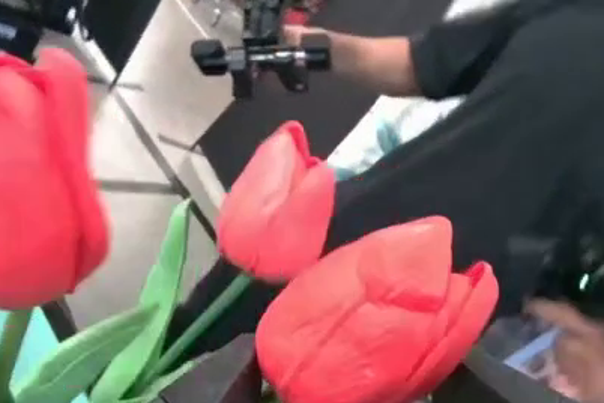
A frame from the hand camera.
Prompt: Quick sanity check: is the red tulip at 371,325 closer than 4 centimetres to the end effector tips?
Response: yep

